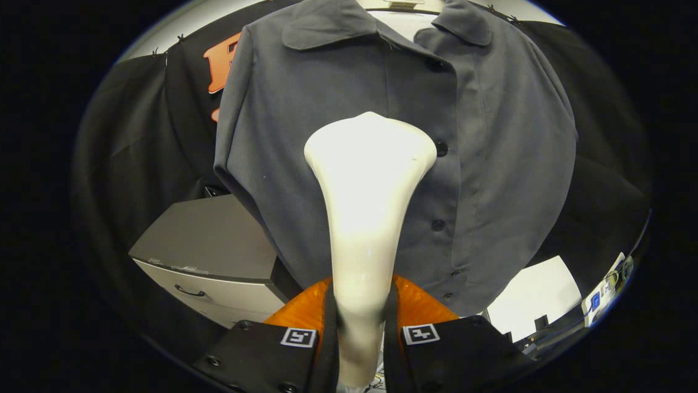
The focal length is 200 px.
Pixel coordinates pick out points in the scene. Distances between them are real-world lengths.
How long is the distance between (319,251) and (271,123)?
166 millimetres

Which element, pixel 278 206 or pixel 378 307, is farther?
pixel 278 206

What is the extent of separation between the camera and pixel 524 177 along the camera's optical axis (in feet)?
0.583

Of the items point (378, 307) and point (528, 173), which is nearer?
point (378, 307)

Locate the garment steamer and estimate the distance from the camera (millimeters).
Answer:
(367, 211), 109 millimeters

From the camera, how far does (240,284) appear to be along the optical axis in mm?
250

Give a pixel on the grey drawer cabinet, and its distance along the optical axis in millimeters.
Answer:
[207, 254], 291 millimeters

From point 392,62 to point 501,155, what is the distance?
16.0 cm

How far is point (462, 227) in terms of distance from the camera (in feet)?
0.700

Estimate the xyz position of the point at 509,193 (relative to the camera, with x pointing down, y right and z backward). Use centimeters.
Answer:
(-0.4, 19.5, -18.9)

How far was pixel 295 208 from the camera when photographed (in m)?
0.200

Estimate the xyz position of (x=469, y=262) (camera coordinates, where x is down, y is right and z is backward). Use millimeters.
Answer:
(109, 171, -236)

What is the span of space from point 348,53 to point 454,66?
10.3cm

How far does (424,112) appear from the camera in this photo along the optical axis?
16.0cm

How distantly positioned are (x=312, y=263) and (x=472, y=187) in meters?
0.208

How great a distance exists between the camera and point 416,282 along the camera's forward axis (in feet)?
0.840

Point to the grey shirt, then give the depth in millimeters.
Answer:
(414, 97), 154 millimeters

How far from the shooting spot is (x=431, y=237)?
0.223 metres

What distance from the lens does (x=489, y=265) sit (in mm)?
236

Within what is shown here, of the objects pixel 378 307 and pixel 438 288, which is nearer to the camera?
pixel 378 307
